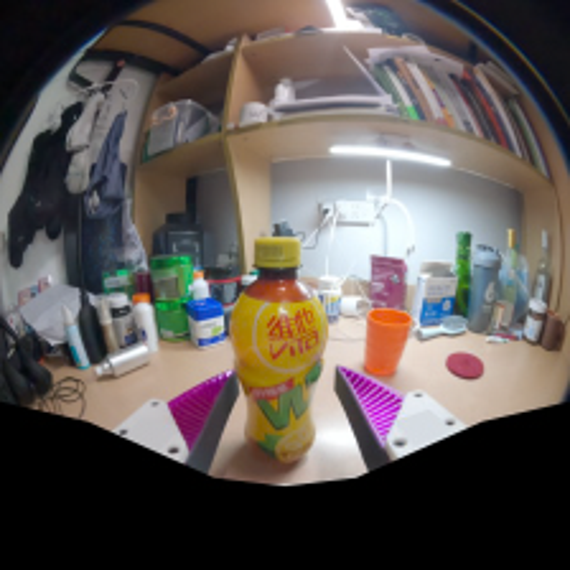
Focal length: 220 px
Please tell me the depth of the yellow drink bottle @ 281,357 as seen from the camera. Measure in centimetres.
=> That's 11.7 centimetres.
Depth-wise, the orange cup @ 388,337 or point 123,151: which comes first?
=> The orange cup @ 388,337 sits closer.
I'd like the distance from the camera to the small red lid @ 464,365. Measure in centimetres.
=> 28.6 centimetres.
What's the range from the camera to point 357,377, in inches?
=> Close to 4.8 inches.
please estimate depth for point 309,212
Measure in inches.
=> It's about 29.9 inches away.
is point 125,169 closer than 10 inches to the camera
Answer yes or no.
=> No
